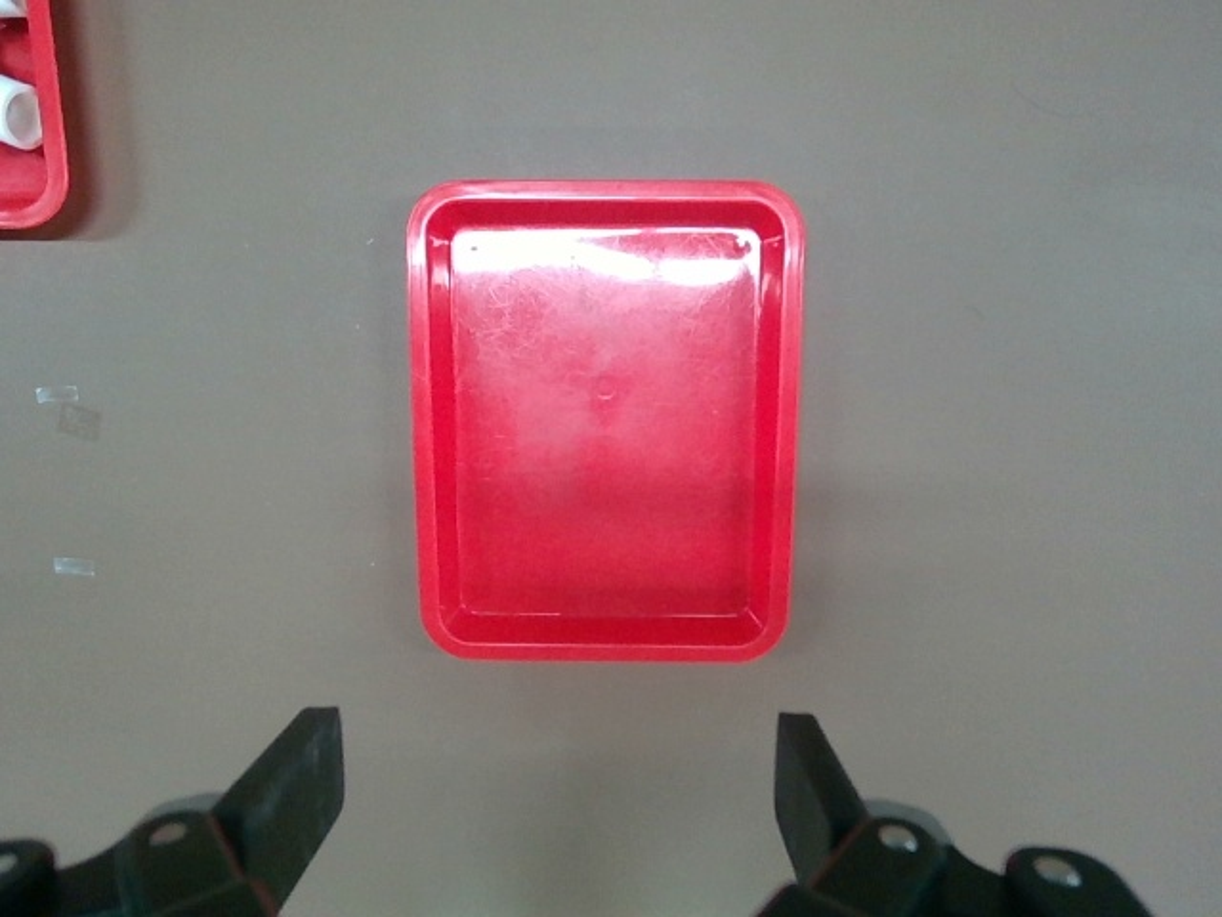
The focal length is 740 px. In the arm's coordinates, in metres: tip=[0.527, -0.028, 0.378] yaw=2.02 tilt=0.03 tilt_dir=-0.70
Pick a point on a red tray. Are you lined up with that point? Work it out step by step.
Red tray: pixel (608, 325)
Spot straight below the gripper: (608, 477)
Gap right in the picture ≈ 0.002 m
Gap up in the picture ≈ 0.109 m
Picture right, in the arm's axes = (cos(yaw), sin(yaw)) = (cos(2.02), sin(2.02)) = (-0.434, 0.901)
Picture up, in the arm's axes = (-sin(yaw), cos(yaw)) = (-0.901, -0.434)
Move = gap right * picture right + gap up * picture up = 0.002 * (-0.434, 0.901) + 0.109 * (-0.901, -0.434) = (-0.099, -0.046) m
Target = tip + move = (0.527, -0.028) + (-0.099, -0.046) = (0.428, -0.074) m
Distance to move = sqrt((-0.099)^2 + (-0.046)^2) = 0.109 m
Lined up (within 0.02 m)? 0.109 >= 0.02, so no
